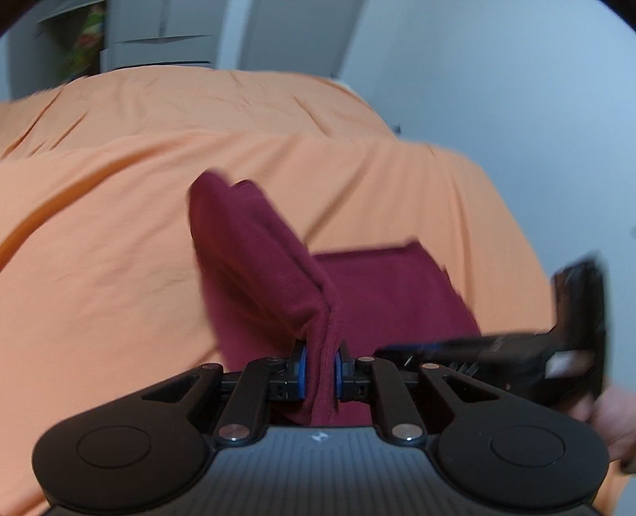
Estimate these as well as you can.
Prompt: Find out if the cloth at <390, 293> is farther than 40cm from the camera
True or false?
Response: False

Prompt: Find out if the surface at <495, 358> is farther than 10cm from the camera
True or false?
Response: True

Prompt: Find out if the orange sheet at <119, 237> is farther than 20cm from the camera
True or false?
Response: True

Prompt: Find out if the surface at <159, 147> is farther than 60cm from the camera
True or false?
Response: False

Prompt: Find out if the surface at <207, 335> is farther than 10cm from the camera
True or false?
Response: True

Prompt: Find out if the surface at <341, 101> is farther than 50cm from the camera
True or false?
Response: True

